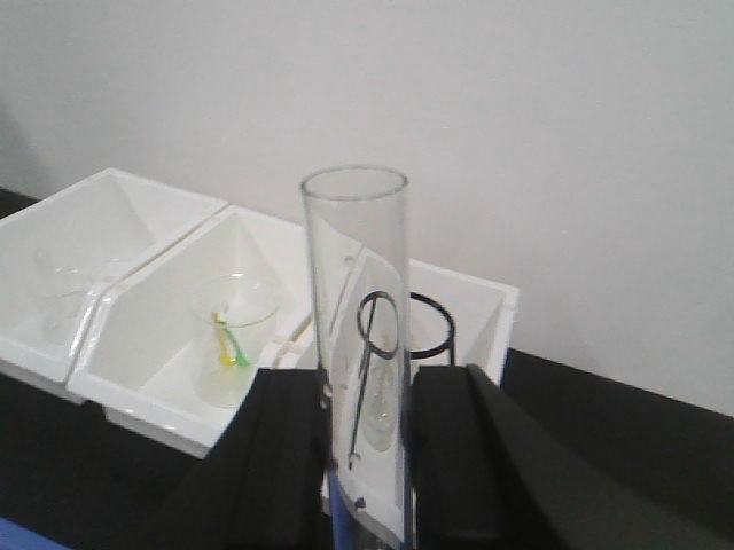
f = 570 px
Measured from the camera, the point at x=330, y=484 is 109mm away.
Checking the point at x=224, y=415 against the point at x=215, y=177, the one with less depth is the point at x=224, y=415.
The distance between the camera and the point at x=159, y=369 comes out to 536mm.
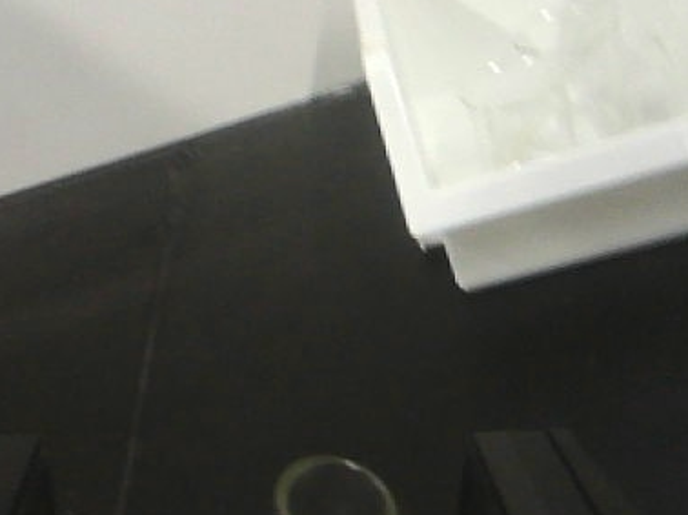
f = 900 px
Measured from the camera, the point at x=641, y=372 is 361mm away.
Checking the point at x=495, y=457 against the point at x=292, y=384, the one with less depth is the point at x=495, y=457.
The distance between the camera and the point at x=239, y=175 comes out to 614mm.
